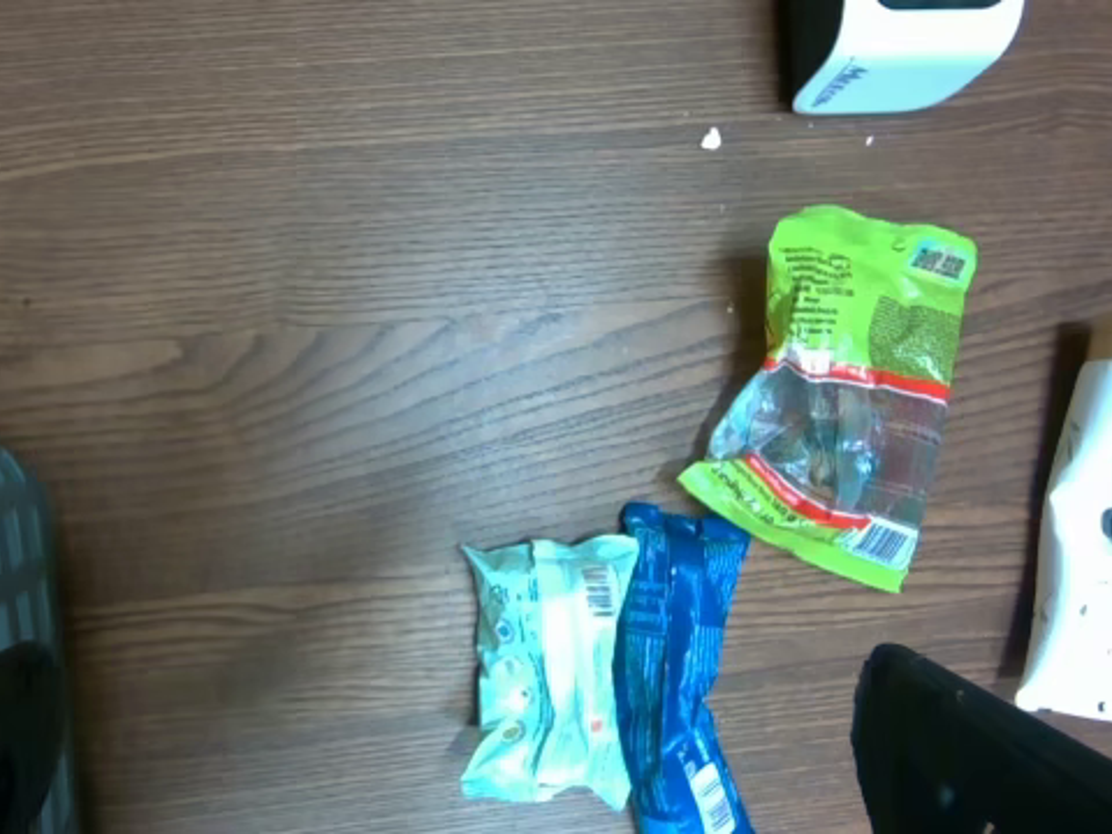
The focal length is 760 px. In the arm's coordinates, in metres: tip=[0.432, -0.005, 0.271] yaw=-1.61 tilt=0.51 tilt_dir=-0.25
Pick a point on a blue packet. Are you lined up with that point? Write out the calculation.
Blue packet: at (679, 601)
Spot straight below the gripper: (379, 508)
Gap right in the picture ≈ 0.142 m
Gap up in the picture ≈ -0.041 m
Picture right, in the arm's axes = (cos(yaw), sin(yaw)) = (cos(-1.61), sin(-1.61)) = (-0.039, -0.999)
Picture up, in the arm's axes = (-sin(yaw), cos(yaw)) = (0.999, -0.039)
Move = gap right * picture right + gap up * picture up = 0.142 * (-0.039, -0.999) + (-0.041) * (0.999, -0.039) = (-0.046, -0.140) m
Goal = tip + move = (0.432, -0.005) + (-0.046, -0.140) = (0.386, -0.145) m
Distance to move = sqrt((-0.046)^2 + (-0.140)^2) = 0.147 m
Lined up (within 0.02 m)? 0.147 >= 0.02, so no
